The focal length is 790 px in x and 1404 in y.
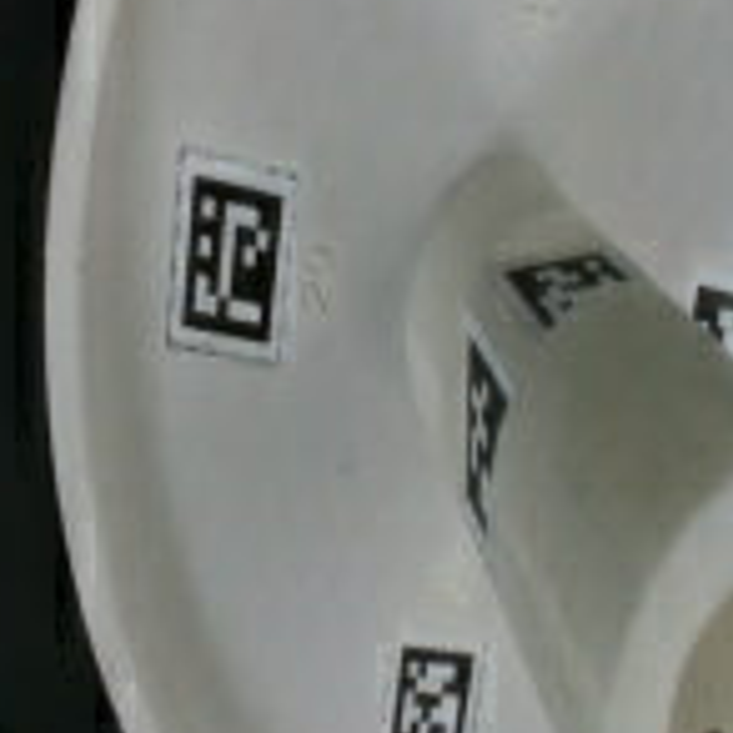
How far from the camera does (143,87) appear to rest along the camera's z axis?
16.5 cm

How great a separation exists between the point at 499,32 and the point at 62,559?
0.125 m

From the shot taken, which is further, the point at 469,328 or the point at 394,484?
the point at 394,484

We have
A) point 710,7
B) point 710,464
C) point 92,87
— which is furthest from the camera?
point 710,7

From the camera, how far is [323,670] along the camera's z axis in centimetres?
20.7

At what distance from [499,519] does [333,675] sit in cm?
7.9

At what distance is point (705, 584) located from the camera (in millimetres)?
103

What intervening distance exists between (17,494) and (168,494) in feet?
0.117

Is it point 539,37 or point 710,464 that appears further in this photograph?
point 539,37

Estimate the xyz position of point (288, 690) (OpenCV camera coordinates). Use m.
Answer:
(-0.020, 0.048, 0.206)

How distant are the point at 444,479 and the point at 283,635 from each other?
4.7 cm

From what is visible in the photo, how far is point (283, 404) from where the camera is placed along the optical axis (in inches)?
7.44

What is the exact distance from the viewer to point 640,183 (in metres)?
0.199

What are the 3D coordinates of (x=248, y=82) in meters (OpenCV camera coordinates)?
(-0.026, -0.035, 0.171)

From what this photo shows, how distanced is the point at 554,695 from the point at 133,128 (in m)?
0.105

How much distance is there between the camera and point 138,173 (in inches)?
6.62

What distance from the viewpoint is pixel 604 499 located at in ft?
0.377

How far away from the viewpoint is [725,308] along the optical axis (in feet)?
0.693

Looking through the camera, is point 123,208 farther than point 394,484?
No

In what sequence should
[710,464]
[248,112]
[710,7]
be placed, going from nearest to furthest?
[710,464], [248,112], [710,7]

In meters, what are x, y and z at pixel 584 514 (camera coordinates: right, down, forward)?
(0.032, 0.012, 0.118)

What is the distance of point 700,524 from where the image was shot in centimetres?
10.2

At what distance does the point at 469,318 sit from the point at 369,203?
1.33 inches
